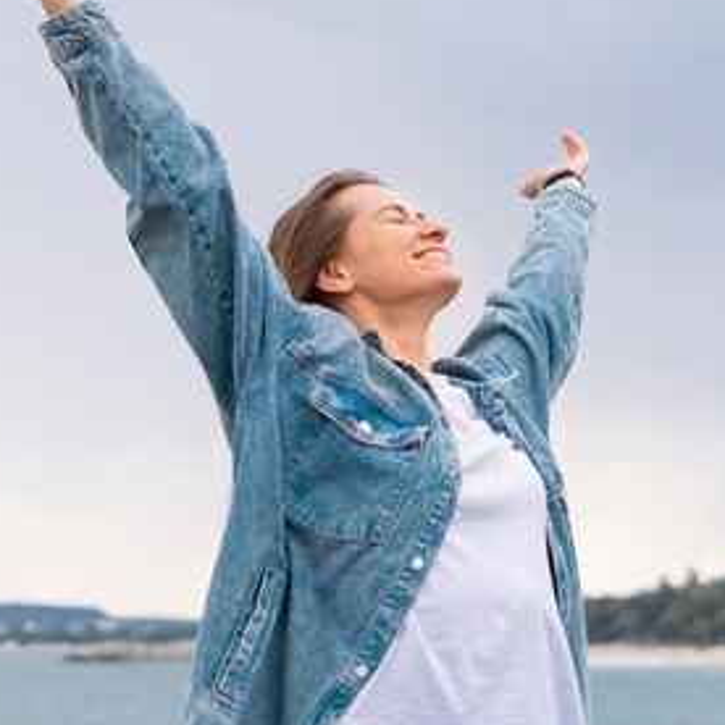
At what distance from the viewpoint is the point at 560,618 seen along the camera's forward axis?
11.1 feet

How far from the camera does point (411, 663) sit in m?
3.14

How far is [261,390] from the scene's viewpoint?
10.5ft

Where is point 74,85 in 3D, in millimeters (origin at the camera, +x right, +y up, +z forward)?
(-426, 410, 3304)

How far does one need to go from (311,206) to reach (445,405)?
43cm

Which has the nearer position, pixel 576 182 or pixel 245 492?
pixel 245 492

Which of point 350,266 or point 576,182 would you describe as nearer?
point 350,266

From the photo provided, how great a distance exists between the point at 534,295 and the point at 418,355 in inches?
13.8

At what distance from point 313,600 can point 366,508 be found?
156 millimetres

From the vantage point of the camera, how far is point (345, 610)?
3.15 meters

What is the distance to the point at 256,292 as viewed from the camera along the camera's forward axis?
3.23 meters

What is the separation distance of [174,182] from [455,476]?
59 centimetres

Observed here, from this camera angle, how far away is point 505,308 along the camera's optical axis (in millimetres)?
3759

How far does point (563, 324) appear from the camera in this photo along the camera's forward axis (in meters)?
3.85

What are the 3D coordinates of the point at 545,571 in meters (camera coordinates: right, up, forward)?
(0.28, -0.32, 3.36)

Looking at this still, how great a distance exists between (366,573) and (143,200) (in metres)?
0.63

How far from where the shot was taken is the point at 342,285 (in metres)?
3.57

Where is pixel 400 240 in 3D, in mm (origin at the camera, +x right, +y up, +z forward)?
(61, 195, 3551)

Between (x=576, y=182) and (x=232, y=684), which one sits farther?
(x=576, y=182)

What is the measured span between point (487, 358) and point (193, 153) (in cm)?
67

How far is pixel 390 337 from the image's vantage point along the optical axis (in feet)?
11.6
